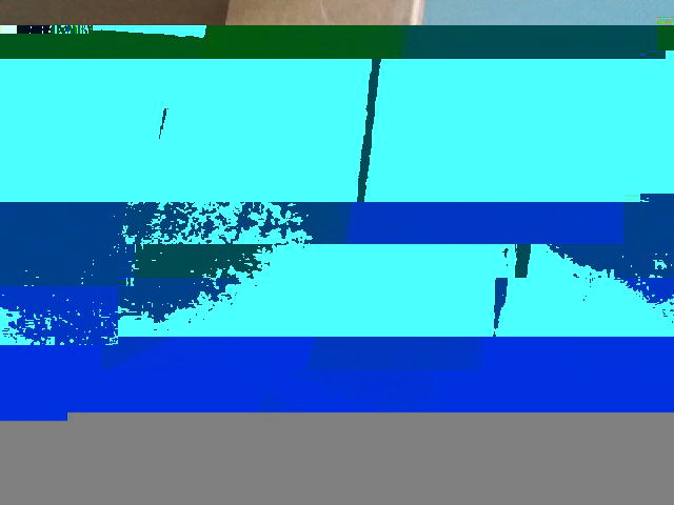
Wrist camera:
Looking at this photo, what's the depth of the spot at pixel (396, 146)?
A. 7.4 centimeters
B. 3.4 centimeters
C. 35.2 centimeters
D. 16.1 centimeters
A. 7.4 centimeters
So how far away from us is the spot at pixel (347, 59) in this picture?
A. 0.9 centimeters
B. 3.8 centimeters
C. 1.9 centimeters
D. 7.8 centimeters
D. 7.8 centimeters
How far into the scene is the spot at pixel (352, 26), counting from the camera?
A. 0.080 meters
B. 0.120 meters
A. 0.080 meters
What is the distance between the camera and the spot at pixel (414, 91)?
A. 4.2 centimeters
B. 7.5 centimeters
B. 7.5 centimeters
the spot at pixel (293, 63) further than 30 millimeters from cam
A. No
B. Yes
B. Yes
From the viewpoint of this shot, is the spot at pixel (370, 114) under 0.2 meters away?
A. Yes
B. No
A. Yes
